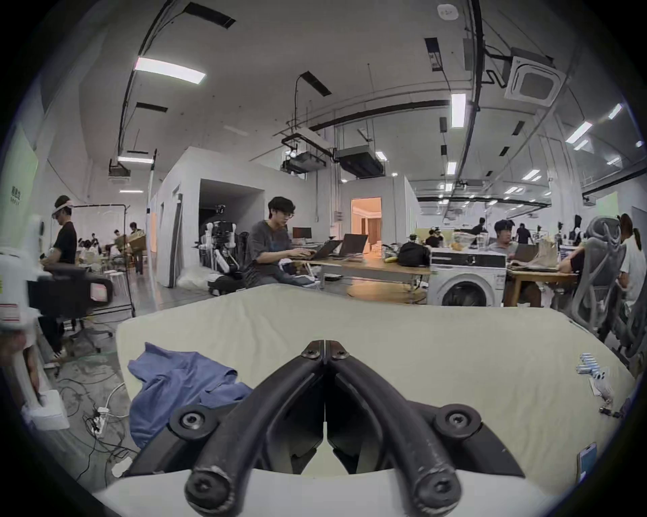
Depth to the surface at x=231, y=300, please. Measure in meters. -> Roughly 0.975 m from the viewpoint.
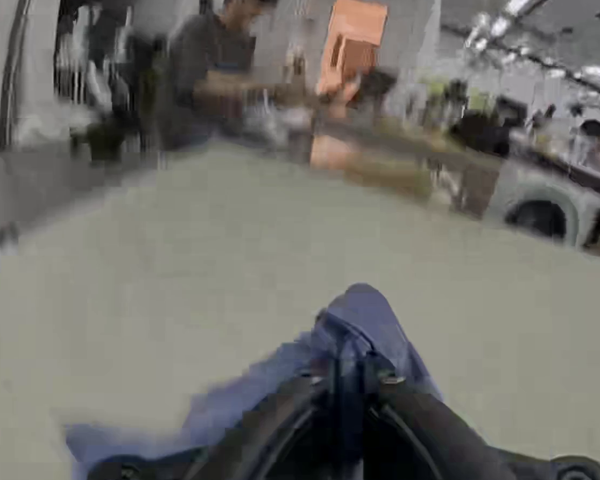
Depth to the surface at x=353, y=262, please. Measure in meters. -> Roughly 0.675 m from the viewpoint.
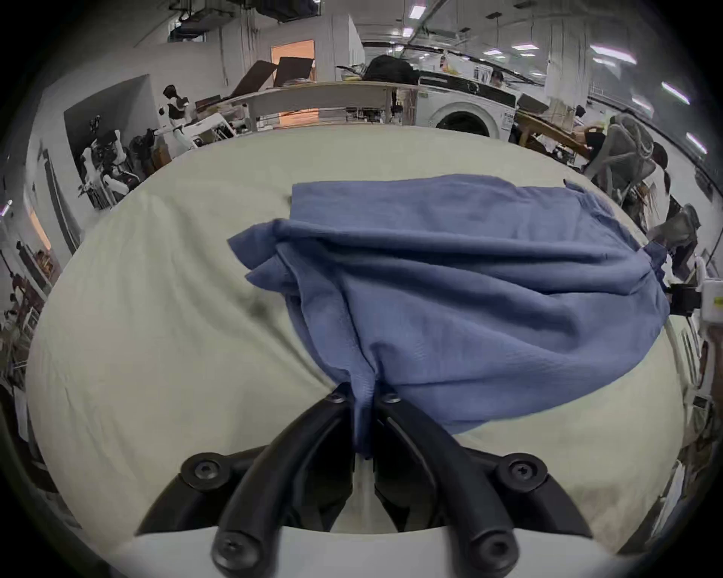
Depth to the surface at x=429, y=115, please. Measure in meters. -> Roughly 0.860 m from the viewpoint.
